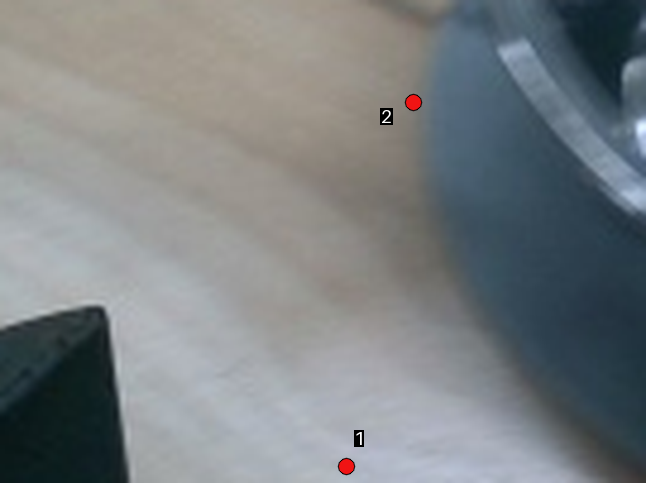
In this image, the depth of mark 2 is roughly 0.196 m.
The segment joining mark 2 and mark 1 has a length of 0.071 m.
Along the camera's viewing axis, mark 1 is 0.160 m out.
